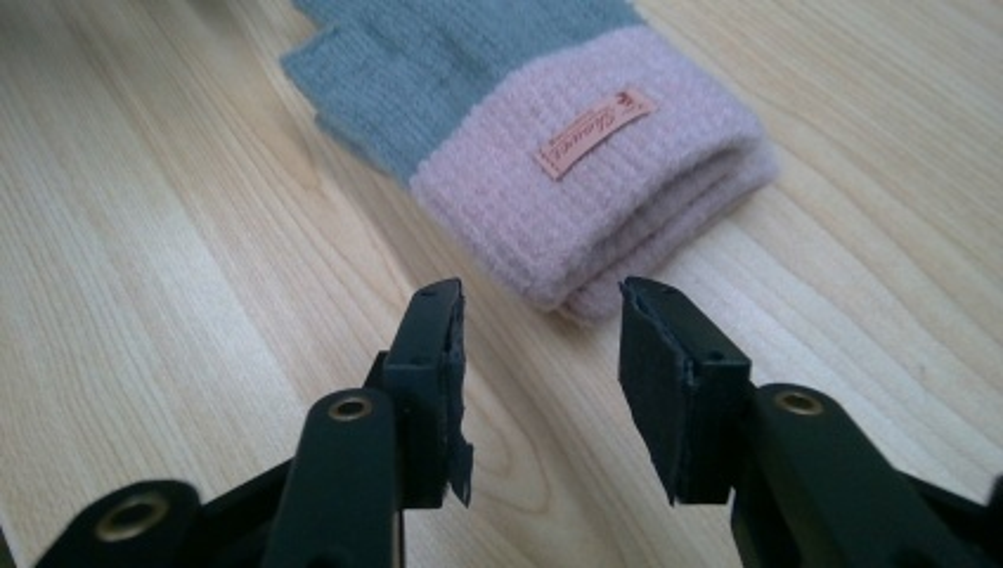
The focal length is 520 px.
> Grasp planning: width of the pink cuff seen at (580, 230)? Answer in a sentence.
To fit around the pink cuff seen at (580, 230), the fingers should spread 7.7 centimetres.
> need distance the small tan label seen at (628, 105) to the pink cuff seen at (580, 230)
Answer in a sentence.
Going straight from the small tan label seen at (628, 105) to the pink cuff seen at (580, 230) covers 3.6 centimetres.
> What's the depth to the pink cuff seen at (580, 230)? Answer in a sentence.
Seen from the camera, the pink cuff seen at (580, 230) lies at a depth of 12.5 centimetres.
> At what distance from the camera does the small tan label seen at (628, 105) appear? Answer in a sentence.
The depth of the small tan label seen at (628, 105) is 13.1 centimetres.
